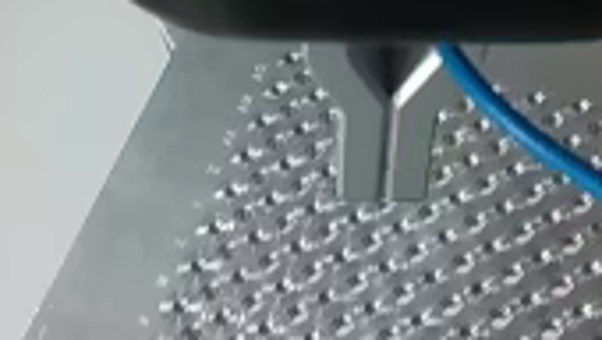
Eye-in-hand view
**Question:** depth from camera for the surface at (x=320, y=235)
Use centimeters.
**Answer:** Around 46.7 cm.

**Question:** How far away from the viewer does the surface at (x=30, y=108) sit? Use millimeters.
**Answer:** Around 1491 mm.

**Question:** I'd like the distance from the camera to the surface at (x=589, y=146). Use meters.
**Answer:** Around 0.466 m.

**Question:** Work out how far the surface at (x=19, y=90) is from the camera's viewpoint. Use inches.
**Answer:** Around 59.6 in.

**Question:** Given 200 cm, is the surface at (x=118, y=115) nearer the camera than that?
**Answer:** Yes.

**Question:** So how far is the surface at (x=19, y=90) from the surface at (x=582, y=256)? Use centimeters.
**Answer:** Around 120.0 cm.

